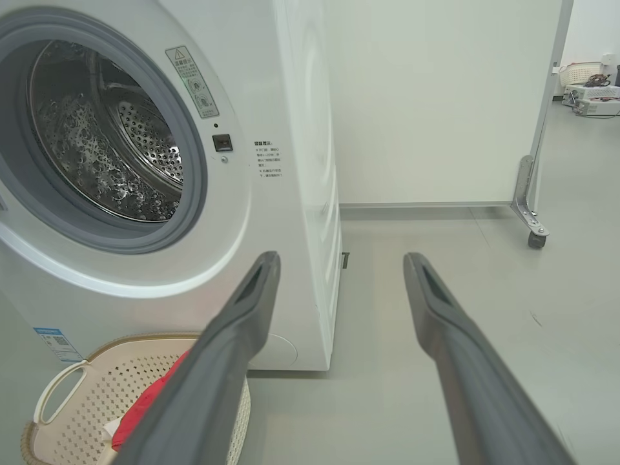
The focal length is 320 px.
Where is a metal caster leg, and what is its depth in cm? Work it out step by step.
Location: (526, 215)
Endpoints: (519, 170), (536, 248)
Size in pixels = sqrt((536 - 519)^2 + (248 - 170)^2) = 80 px
Physical size ≈ 24.3 cm
Distance from the camera = focal length * physical size / size in pixels = 320 * 24.3 / 80 = 97.2 cm
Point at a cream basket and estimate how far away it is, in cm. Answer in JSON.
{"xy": [61, 441], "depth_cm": 43.3}
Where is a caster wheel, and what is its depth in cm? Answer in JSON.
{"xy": [535, 239], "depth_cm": 87.3}
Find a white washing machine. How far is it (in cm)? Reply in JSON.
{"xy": [133, 112], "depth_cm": 68.6}
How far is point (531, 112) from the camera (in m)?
0.850
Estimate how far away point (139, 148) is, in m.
0.725
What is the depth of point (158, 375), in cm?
56.9
